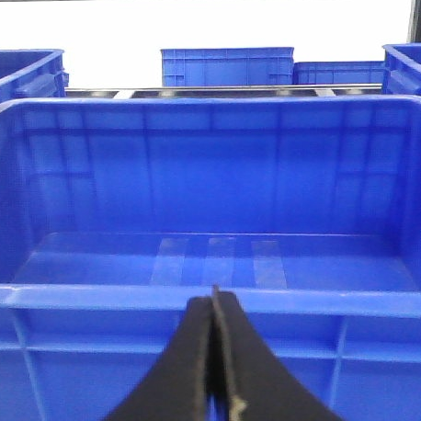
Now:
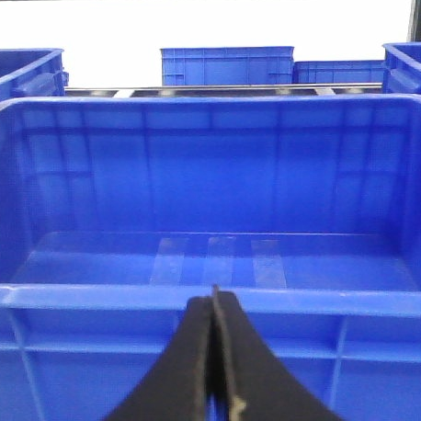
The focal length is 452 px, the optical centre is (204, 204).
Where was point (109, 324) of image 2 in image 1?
[110, 324]
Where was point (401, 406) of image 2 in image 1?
[400, 406]
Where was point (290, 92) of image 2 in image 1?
[291, 93]
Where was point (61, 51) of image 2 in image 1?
[61, 51]
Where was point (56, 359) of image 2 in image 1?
[57, 359]
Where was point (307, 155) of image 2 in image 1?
[307, 156]
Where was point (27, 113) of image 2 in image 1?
[28, 114]
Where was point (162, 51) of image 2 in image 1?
[162, 51]
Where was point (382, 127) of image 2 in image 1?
[382, 128]
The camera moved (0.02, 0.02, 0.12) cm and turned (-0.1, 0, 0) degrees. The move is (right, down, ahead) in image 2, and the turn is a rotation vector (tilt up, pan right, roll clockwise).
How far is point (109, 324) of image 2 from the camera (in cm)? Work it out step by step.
In image 1: (110, 324)
Lens distortion: small
Corrected for the turn = (110, 324) rotated by (0.1, 0, 0) degrees = (110, 323)
Parallax in x = 110 − 109 = 1 px, too small to triangulate
Estimated depth ≈ 19.5 cm
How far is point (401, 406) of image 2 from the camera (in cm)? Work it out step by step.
In image 1: (400, 406)
Lens distortion: small
Corrected for the turn = (400, 406) rotated by (0.1, 0, 0) degrees = (400, 405)
Parallax in x = 400 − 401 = -1 px, too small to triangulate
Estimated depth ≈ 21.0 cm
